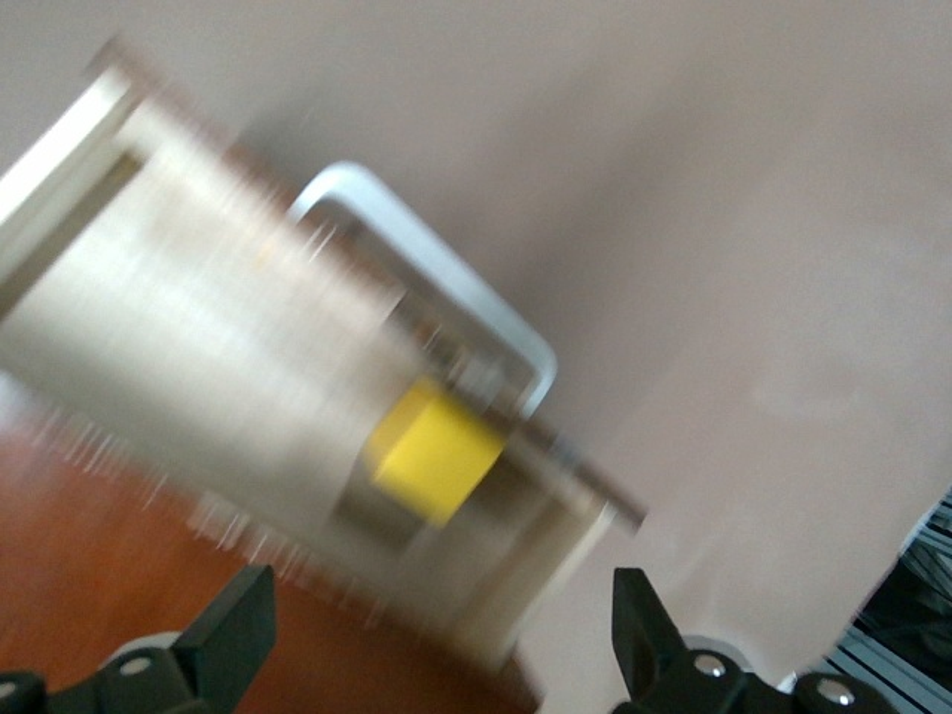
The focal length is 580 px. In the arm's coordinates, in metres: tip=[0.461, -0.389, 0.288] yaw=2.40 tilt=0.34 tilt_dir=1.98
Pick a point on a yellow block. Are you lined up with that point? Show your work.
Yellow block: at (432, 449)
Spot straight below the gripper: (370, 413)
Error right in the picture ≈ 0.023 m
Error up in the picture ≈ -0.006 m
Picture right, in the arm's axes = (cos(yaw), sin(yaw)) = (cos(2.40), sin(2.40)) = (-0.737, 0.675)
Picture up, in the arm's axes = (-sin(yaw), cos(yaw)) = (-0.675, -0.737)
Move = error right × picture right + error up × picture up = 0.023 × (-0.737, 0.675) + (-0.006) × (-0.675, -0.737) = (-0.013, 0.020) m
Target = tip + move = (0.461, -0.389) + (-0.013, 0.020) = (0.448, -0.369) m
Distance to move = √((-0.013)² + 0.020²) = 0.024 m
Lined up (within 0.02 m)? 0.024 ≥ 0.02, so no
